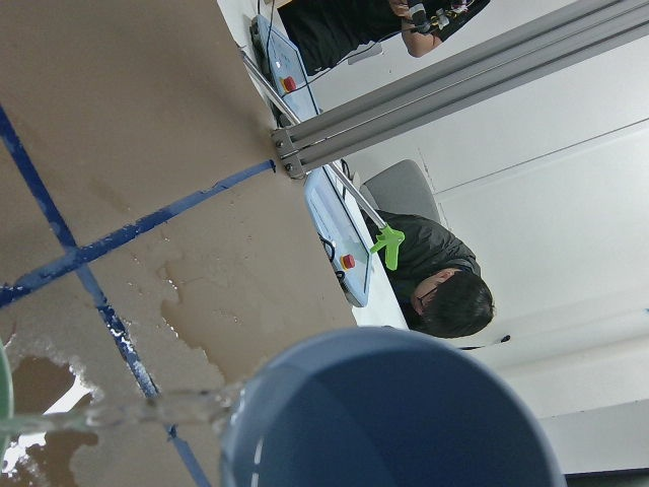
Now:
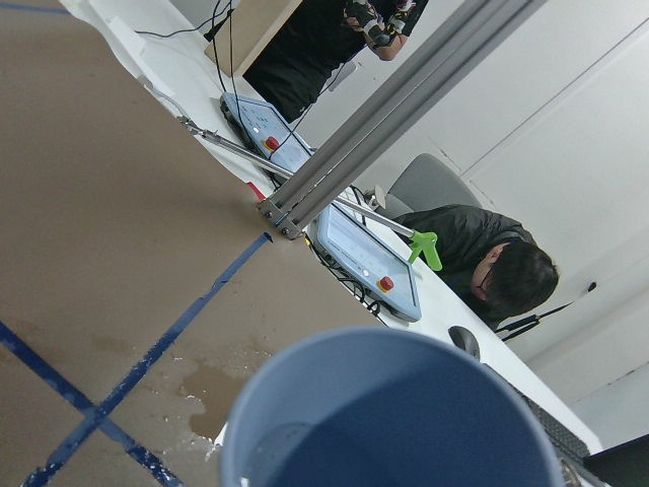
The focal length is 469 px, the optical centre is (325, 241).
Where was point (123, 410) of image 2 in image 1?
[103, 264]
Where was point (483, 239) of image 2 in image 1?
[438, 258]
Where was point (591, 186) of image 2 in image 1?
[541, 249]
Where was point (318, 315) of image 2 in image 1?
[295, 259]
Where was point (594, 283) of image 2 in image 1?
[509, 336]
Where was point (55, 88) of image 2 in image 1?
out of view
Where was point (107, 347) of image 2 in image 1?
[104, 196]
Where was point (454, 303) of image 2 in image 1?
[393, 306]
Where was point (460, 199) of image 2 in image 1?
[427, 215]
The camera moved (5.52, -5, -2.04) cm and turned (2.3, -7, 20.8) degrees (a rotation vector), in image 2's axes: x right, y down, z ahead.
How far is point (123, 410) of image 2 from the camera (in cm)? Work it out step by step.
Match in image 1: (103, 264)
Lens distortion: small
Without the rotation = (103, 264) rotated by (-2.3, 7, -20.8) degrees = (192, 345)
Disparity in x = 192 - 123 = 69 px
Pixels from centre = 192 - 325 = -133 px
Depth = (focal length * move right - pixels from centre * move ahead) / disparity = (469 * 5.52 - (-133) * (-2.04)) / 69 = (2588.88 - 271.32) / 69 = 2317.56 / 69 = 33.6 cm
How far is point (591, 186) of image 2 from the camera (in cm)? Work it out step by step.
Match in image 1: (541, 249)
Lens distortion: small
Without the rotation = (541, 249) rotated by (-2.3, 7, -20.8) degrees = (604, 176)
Disparity in x = 604 - 591 = 13 px
Pixels from centre = 604 - 325 = 279 px
Depth = (focal length * move right - pixels from centre * move ahead) / disparity = (469 * 5.52 - 279 * (-2.04)) / 13 = (2588.88 - (-569.16)) / 13 = 3158.04 / 13 = 242.9 cm
